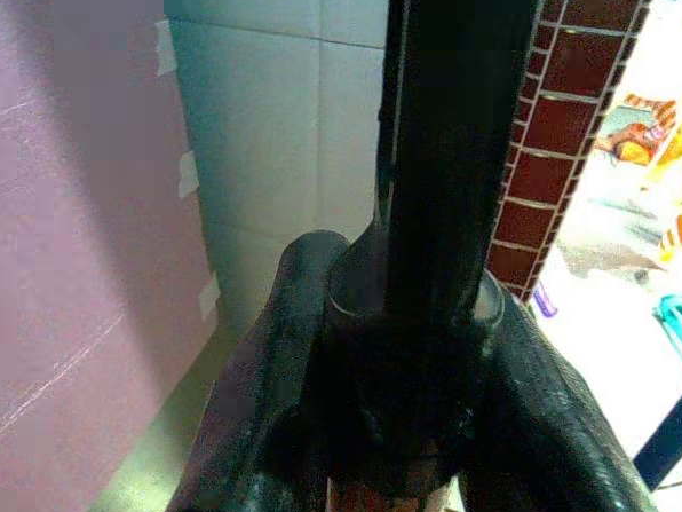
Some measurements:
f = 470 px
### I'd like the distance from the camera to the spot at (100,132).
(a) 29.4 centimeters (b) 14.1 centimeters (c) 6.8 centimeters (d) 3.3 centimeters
a

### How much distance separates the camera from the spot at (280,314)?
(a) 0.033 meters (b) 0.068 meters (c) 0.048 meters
b

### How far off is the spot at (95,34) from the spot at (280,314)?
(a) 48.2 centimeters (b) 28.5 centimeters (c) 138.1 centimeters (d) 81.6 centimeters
b

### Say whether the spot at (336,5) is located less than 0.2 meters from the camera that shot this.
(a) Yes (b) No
b

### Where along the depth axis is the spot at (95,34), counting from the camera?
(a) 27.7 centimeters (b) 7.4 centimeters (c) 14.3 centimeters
a

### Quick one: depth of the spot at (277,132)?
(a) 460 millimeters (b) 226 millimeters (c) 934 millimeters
a

